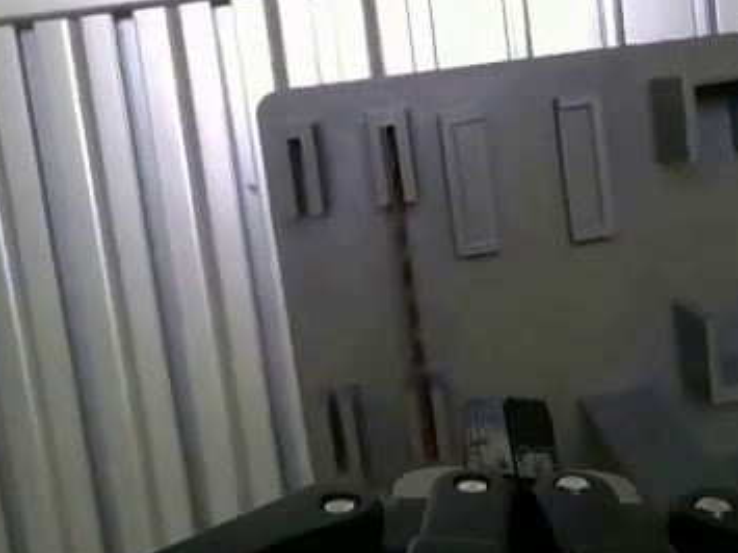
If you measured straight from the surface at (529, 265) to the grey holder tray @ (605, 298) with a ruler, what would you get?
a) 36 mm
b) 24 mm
a) 36 mm
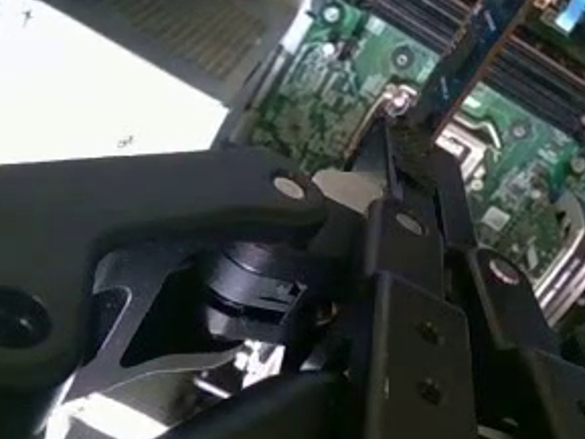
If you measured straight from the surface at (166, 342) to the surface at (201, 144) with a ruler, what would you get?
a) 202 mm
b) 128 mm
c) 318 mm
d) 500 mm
a) 202 mm
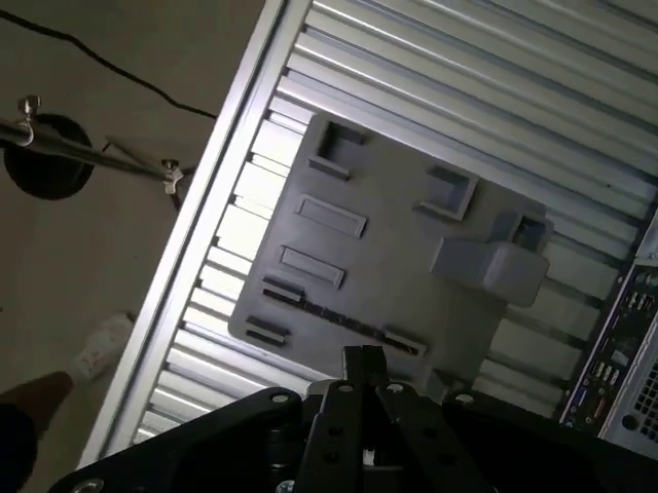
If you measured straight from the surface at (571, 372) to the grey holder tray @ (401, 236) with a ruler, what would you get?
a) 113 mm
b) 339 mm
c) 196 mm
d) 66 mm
c) 196 mm
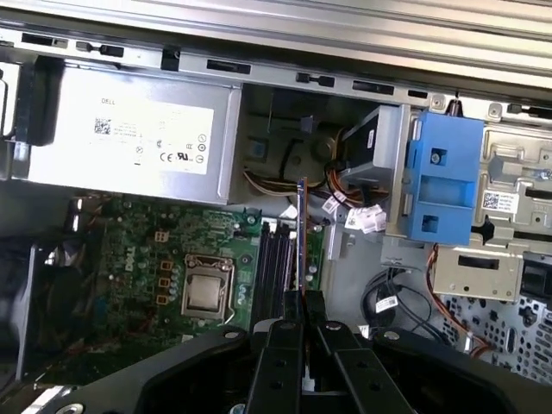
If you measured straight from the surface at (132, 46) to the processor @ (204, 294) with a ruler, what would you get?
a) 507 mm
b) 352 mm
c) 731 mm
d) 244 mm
d) 244 mm
